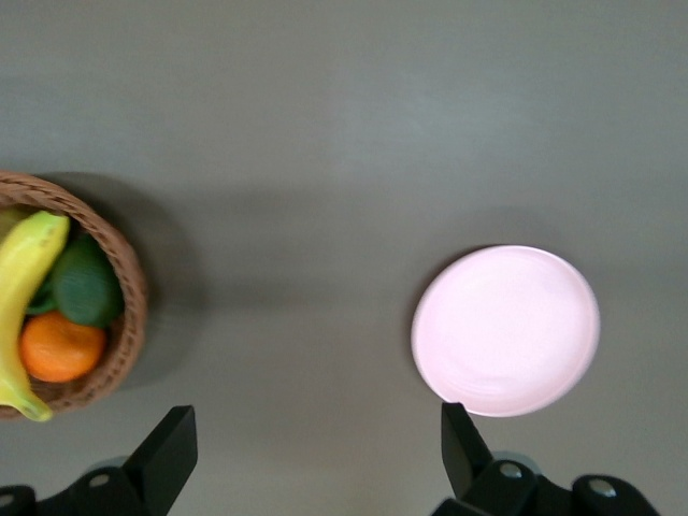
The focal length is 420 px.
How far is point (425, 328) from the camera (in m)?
0.45
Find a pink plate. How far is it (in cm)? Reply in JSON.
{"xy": [505, 333], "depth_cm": 46.2}
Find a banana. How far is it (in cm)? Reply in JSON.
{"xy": [32, 246], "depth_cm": 35.7}
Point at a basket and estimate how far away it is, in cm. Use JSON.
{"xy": [19, 188], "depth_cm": 36.6}
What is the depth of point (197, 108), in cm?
41.3
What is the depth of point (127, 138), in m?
0.42
